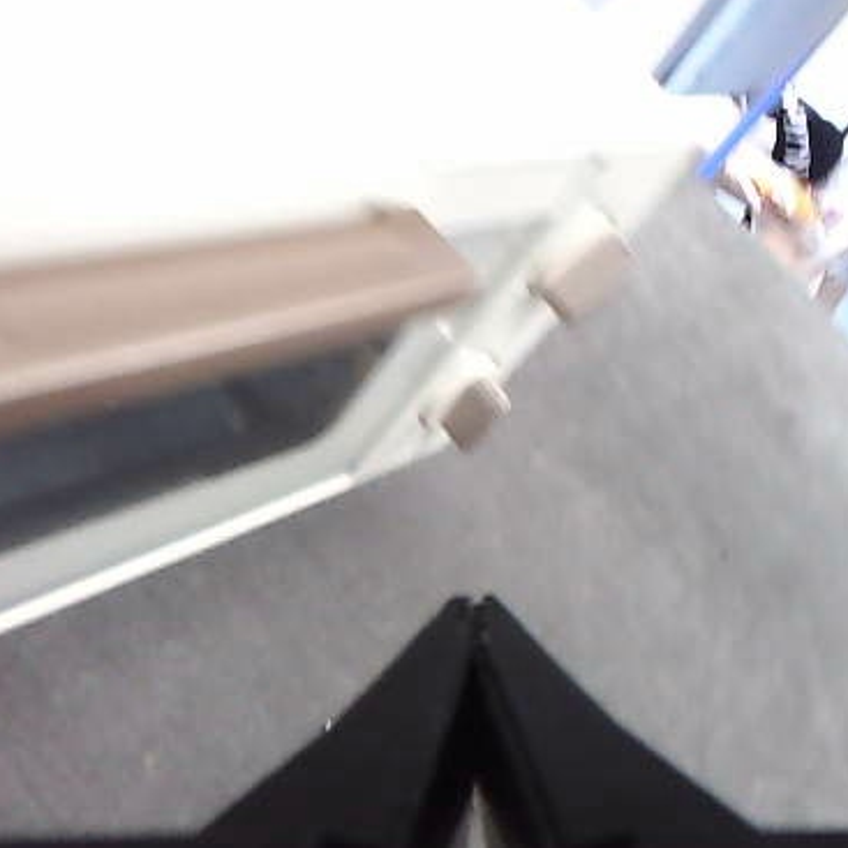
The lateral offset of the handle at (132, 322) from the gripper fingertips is 6.1 cm to the left.
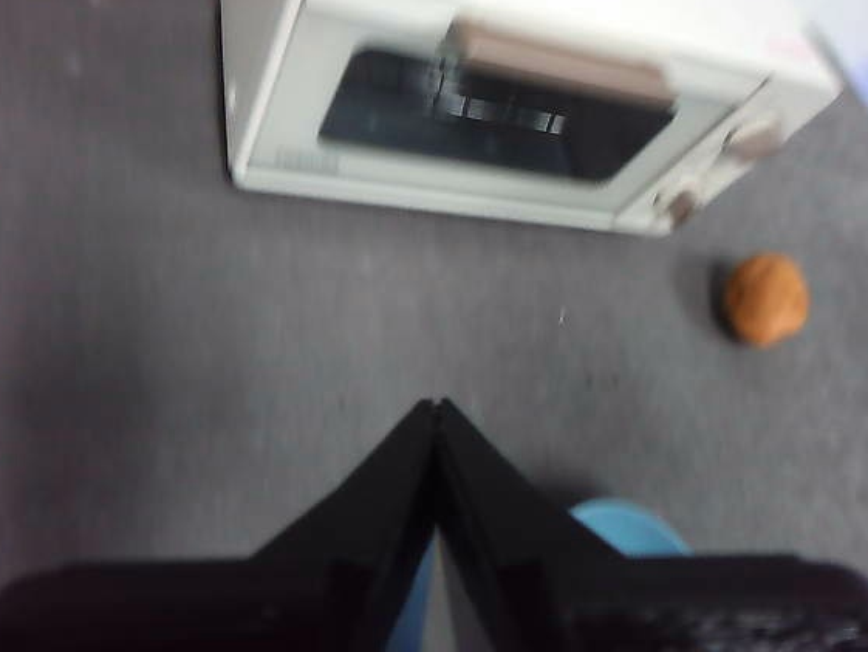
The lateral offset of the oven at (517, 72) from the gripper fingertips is 4.2 cm to the right.
